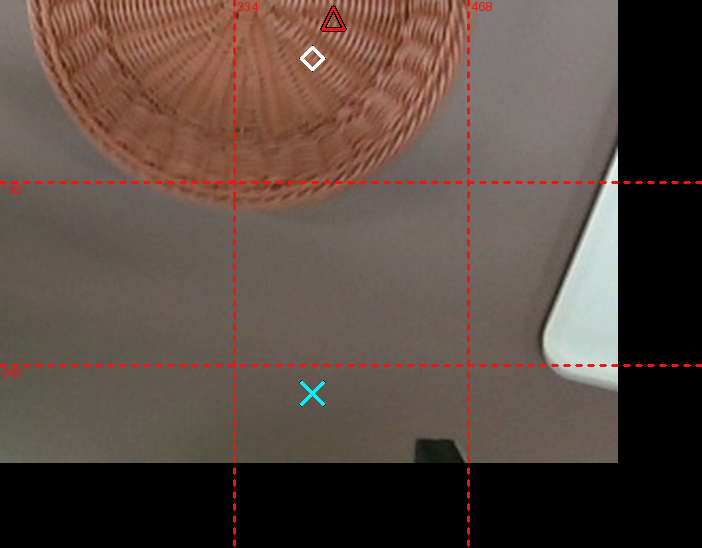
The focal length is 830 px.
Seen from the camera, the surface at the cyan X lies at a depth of 27.7 in.
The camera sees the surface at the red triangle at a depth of 22.7 in.
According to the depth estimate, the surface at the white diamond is 23.1 in from the camera.
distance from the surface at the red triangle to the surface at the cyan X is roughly 12.3 in
